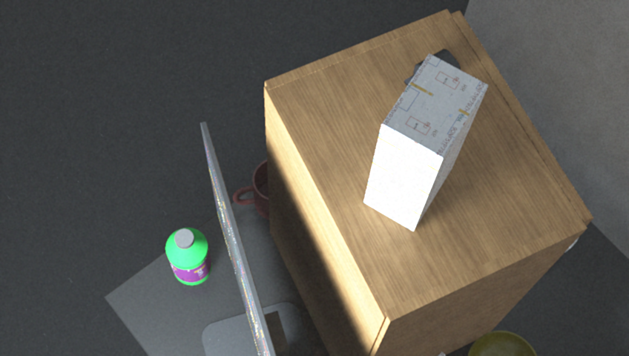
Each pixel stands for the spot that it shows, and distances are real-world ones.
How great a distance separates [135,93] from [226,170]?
383 millimetres

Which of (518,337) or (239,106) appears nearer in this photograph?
(518,337)

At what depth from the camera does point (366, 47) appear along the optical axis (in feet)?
3.475

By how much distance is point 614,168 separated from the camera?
154.7cm

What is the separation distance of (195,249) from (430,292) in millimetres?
525

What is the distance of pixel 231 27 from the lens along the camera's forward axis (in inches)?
107.02

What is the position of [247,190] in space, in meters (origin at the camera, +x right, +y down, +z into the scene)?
(-0.113, 0.022, 1.442)

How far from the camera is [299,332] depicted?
1420 millimetres

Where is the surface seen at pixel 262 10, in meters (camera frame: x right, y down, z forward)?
(-0.167, -0.538, 2.748)

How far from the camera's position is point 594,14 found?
4.398ft

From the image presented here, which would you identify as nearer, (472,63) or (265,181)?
(472,63)

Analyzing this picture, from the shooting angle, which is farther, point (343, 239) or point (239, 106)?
point (239, 106)

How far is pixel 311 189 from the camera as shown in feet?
3.330

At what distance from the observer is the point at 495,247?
0.960 m

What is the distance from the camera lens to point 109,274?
238.1cm

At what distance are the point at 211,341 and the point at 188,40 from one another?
1480mm

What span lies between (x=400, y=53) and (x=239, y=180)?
4.901 feet
